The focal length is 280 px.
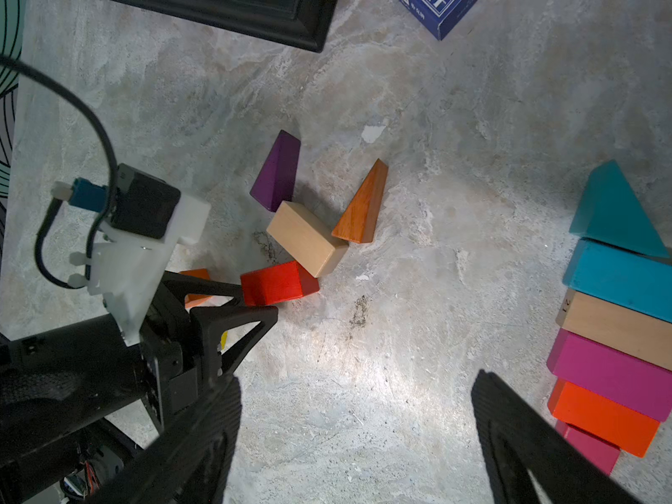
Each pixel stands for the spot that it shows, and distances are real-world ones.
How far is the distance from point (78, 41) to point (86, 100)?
7.4 cm

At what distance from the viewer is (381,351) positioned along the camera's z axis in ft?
0.757

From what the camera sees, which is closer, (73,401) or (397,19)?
(73,401)

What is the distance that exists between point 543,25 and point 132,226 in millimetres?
285

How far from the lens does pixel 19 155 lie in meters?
0.431

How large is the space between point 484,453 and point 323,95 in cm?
25.2

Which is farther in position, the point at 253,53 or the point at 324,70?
the point at 253,53

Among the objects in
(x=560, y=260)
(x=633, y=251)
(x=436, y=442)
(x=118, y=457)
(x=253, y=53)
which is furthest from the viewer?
(x=118, y=457)

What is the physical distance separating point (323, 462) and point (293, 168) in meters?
0.244

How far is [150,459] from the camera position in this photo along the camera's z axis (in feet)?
0.210

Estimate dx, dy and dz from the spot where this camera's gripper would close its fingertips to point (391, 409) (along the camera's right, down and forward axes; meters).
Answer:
(0.039, 0.069, 0.133)

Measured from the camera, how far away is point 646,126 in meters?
0.163

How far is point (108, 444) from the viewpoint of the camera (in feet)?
1.164

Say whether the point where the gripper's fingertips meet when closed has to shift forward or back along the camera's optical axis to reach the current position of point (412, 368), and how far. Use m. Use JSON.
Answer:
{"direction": "forward", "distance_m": 0.126}

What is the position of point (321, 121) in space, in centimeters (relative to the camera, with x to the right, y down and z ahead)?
(-1.2, -10.7, 24.9)

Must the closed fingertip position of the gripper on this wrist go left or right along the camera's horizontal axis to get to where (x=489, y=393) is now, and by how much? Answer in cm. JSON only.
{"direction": "right", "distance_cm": 4.1}

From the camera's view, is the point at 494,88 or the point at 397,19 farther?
the point at 397,19

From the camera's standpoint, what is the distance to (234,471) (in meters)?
0.291

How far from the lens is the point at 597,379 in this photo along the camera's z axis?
0.541ft

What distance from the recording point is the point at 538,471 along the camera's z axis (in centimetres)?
6.3

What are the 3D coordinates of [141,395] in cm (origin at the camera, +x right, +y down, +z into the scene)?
(-13.0, 9.0, 20.1)

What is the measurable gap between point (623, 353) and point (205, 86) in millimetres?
400

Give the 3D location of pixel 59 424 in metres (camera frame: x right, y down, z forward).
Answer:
(-0.155, 0.090, 0.171)

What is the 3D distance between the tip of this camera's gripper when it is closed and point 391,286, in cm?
13.9

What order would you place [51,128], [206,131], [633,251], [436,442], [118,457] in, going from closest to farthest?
[633,251], [436,442], [206,131], [118,457], [51,128]

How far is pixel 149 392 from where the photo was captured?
198 mm
